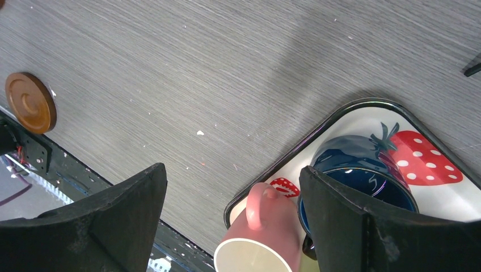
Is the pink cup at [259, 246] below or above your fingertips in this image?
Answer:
In the image, the pink cup at [259, 246] is below the fingertips.
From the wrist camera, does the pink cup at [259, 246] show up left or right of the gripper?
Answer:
Going by the photo, right.
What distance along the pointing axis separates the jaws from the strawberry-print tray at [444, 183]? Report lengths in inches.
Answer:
Looks like 1.5 inches.
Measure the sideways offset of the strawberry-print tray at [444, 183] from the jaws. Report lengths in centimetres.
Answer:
Best guess: 20.8 centimetres right.
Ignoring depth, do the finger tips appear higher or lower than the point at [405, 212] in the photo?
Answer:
In the photo, the finger tips appear higher than the point at [405, 212].
